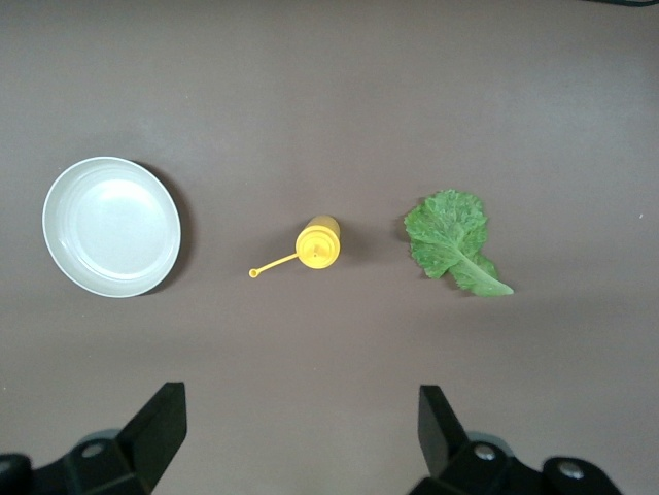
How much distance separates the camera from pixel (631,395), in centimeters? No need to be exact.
around 59 centimeters
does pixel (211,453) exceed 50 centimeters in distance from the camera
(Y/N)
Y
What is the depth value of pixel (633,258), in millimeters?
around 560 millimeters
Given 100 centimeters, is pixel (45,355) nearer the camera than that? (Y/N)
Y
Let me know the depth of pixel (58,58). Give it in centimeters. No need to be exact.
around 54 centimeters
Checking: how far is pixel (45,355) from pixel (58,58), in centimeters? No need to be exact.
around 44 centimeters
